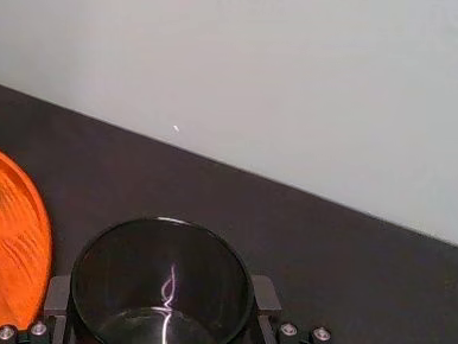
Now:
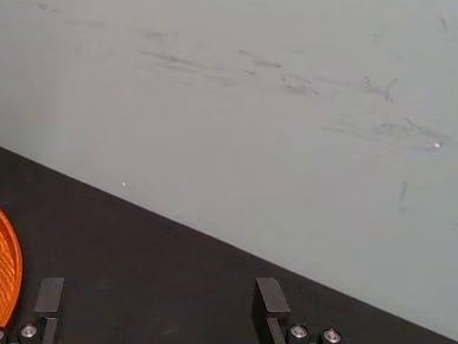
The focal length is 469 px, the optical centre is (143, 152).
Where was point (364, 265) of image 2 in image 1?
out of view
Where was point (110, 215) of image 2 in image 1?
[161, 167]
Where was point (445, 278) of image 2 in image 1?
out of view
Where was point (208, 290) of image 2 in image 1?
[289, 256]
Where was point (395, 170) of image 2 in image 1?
out of view
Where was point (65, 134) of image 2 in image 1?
[101, 74]
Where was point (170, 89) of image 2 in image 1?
[223, 3]
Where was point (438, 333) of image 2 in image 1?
out of view
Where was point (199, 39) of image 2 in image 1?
out of view
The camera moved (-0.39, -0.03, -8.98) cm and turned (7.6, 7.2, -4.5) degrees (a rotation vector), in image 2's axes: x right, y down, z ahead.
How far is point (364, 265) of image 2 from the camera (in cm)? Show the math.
In image 1: out of view, so can't triangulate
Estimated depth ≈ 42.9 cm
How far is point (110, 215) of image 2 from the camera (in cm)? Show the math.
In image 1: (161, 167)
Lens distortion: small
Without the rotation = (161, 167) rotated by (-7.6, -7.2, 4.5) degrees = (98, 229)
Parallax in y = 229 - 215 = 14 px
Pixels from centre = 229 - 152 = 77 px
Depth = (focal length × move down - pixels from centre × move ahead) / parallax = (469 × (-0.03) - 77 × (-8.98)) / 14 = (-14.07 - (-691.46)) / 14 = 677.39 / 14 = 48.4 cm
